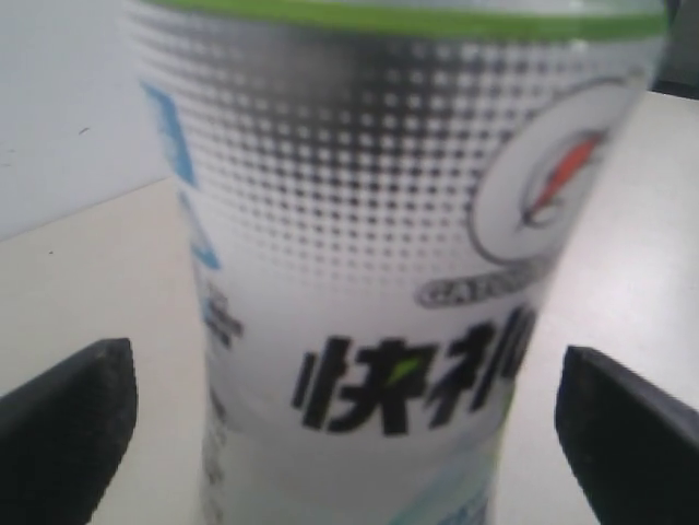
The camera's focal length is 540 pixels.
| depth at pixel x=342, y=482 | 7.8 centimeters |
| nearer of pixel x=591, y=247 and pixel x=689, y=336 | Pixel x=689, y=336 |
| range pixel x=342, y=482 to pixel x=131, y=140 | 27.2 centimeters |
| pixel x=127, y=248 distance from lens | 26.6 centimeters |
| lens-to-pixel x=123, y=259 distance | 25.8 centimeters |
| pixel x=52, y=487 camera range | 8.9 centimeters |
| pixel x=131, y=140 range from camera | 30.5 centimeters |
